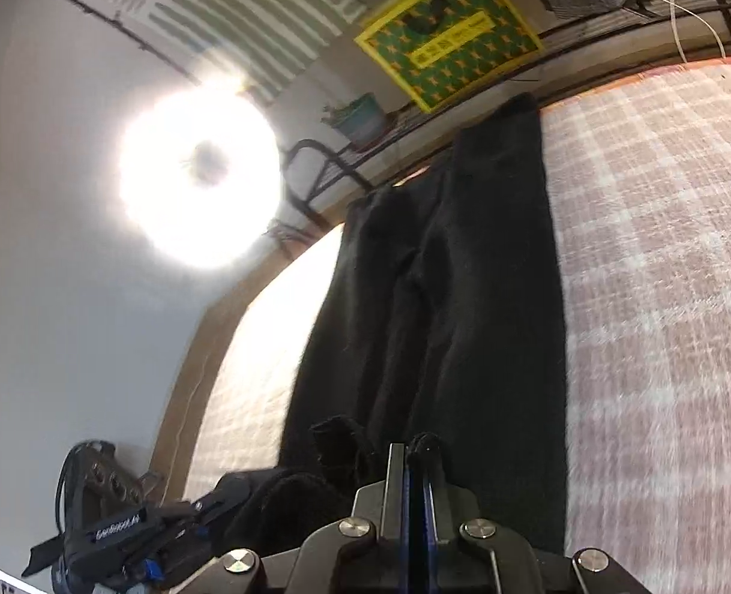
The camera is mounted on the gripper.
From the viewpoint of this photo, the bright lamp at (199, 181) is 62.1 centimetres away.
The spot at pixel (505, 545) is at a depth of 6.0 centimetres.
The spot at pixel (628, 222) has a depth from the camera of 17.9 centimetres.
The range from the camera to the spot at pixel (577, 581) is 4.9 centimetres.
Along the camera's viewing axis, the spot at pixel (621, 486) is 10.6 centimetres out.
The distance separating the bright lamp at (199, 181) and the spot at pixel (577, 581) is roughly 72.9 centimetres.
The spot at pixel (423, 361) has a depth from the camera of 23.8 centimetres.
